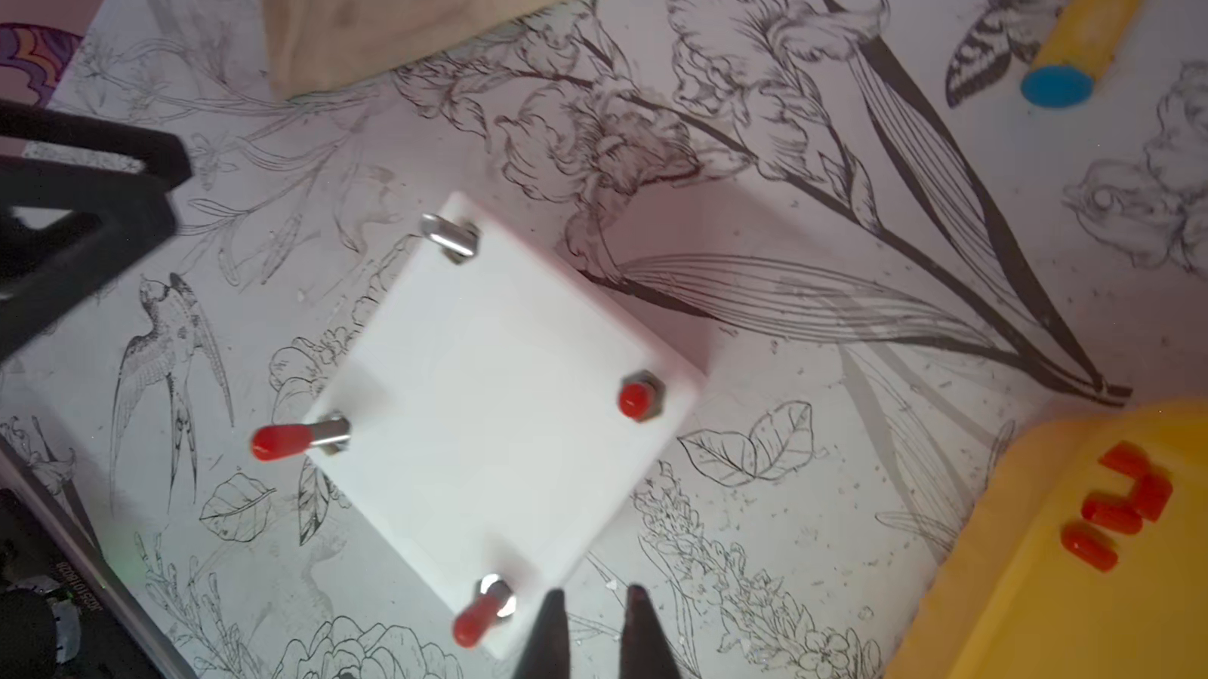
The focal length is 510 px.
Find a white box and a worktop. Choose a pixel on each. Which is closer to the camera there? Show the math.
White box: pixel (507, 419), depth ≈ 16.8 cm
Worktop: pixel (821, 239), depth ≈ 25.4 cm
Comparison: 16.8 < 25.4
Closer: white box
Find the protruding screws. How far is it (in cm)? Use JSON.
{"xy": [636, 399], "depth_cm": 14.0}
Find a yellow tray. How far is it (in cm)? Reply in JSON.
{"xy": [1056, 630], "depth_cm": 22.0}
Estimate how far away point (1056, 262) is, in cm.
23.1
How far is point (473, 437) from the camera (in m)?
0.17
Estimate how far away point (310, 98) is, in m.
0.33
